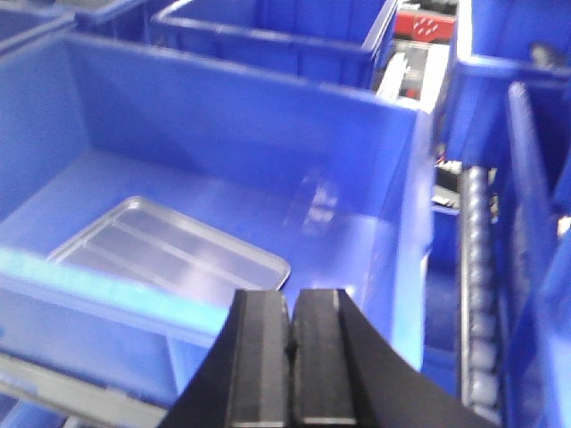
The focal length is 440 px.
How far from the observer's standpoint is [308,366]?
0.293 ft

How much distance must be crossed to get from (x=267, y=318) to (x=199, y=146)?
1.658 ft

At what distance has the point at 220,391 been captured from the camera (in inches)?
3.10

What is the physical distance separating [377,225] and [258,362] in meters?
0.479

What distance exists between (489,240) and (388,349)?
0.531 meters

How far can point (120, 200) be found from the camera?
0.558m

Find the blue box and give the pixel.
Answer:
[268, 98]

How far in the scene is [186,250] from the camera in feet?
1.650

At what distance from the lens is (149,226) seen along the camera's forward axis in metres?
0.528

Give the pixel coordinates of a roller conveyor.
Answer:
(477, 293)

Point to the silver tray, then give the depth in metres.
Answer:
(169, 254), 0.497 metres

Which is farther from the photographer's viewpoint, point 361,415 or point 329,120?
point 329,120

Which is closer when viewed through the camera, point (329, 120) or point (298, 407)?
point (298, 407)

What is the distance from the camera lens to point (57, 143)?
57.4 centimetres

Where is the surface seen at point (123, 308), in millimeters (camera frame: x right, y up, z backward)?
(-96, -66, -264)

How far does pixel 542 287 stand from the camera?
11.43 inches

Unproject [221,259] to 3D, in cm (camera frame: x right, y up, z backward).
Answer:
(-7.1, -6.8, -49.4)

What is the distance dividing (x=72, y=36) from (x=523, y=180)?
543 millimetres

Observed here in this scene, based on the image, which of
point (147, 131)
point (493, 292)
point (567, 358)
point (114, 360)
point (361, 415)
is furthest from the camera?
point (147, 131)

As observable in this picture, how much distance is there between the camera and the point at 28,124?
52.8cm
